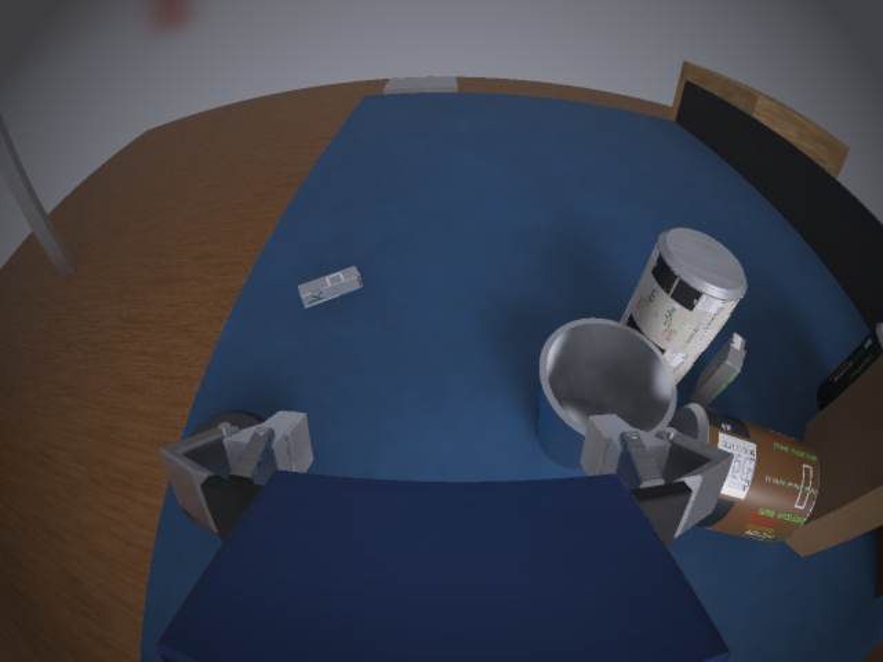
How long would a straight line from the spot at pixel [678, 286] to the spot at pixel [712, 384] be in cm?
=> 11.0
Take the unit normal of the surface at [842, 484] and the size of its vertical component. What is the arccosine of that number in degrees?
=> 90
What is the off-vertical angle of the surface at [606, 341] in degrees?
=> 10
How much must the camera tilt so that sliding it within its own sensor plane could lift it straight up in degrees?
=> 50
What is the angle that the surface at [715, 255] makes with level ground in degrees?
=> 0
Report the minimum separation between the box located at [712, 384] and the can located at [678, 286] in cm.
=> 2.0
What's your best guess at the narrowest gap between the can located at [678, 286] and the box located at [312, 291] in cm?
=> 22.1
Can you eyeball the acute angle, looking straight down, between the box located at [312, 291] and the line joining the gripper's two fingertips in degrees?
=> 28
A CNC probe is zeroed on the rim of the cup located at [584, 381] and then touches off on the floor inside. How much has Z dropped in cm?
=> 6.8
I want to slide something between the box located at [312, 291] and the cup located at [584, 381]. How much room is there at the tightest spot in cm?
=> 18.7
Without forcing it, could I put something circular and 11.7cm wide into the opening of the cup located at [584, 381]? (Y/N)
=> N
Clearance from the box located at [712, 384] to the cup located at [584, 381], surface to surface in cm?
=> 6.9
